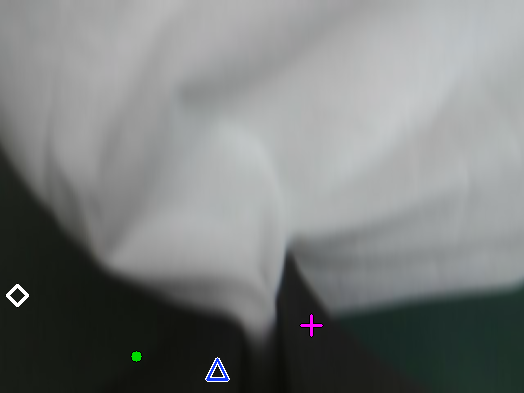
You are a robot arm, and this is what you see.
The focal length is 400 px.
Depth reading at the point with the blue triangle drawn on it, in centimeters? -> ~6.4 centimetres
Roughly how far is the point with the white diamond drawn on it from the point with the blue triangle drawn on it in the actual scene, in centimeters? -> ~8.2 centimetres
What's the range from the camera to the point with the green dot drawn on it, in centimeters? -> ~12.6 centimetres
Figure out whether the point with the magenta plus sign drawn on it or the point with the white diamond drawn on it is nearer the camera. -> the point with the magenta plus sign drawn on it
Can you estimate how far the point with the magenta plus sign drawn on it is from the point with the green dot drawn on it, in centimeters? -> ~7.2 centimetres
